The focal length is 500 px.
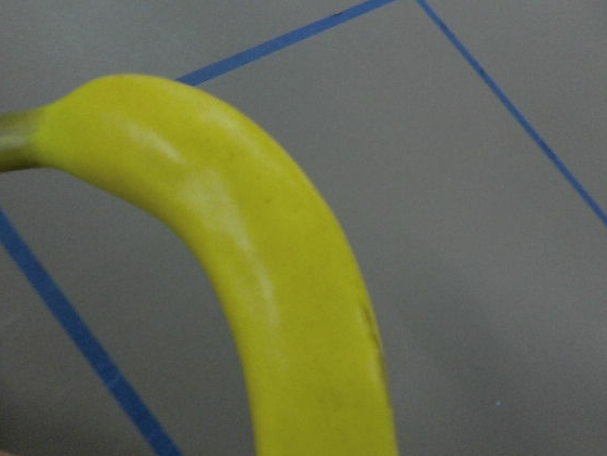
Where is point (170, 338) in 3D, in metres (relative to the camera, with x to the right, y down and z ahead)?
(-0.074, 0.062, 0.278)

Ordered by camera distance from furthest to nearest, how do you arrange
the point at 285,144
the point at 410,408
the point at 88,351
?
the point at 285,144
the point at 410,408
the point at 88,351

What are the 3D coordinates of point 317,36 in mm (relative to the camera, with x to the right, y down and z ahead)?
(11, -155, 407)

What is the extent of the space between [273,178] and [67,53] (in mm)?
263

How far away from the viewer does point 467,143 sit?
0.43 m

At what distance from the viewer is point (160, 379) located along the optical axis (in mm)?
269

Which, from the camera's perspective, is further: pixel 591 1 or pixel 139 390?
pixel 591 1

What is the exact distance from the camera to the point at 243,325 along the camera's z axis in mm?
115

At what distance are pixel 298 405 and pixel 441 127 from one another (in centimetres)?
35.9

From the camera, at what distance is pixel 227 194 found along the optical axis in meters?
0.11

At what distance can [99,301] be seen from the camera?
27.0cm

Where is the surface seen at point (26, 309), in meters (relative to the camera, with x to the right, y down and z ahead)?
(-0.143, 0.042, 0.255)

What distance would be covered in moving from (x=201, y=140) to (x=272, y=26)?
306 millimetres

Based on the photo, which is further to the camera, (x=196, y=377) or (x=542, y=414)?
(x=542, y=414)

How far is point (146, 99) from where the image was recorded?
12.5 cm

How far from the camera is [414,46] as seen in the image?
1.473 ft

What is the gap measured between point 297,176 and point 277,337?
40 millimetres

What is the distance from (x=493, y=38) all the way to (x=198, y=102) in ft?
1.50

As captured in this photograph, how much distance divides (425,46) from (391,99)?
0.08 m

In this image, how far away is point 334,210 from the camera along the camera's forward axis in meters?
0.35

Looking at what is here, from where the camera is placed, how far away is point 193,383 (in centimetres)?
27.4

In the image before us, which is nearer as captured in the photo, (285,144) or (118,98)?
(118,98)

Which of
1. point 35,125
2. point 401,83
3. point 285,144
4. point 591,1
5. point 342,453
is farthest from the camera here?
point 591,1
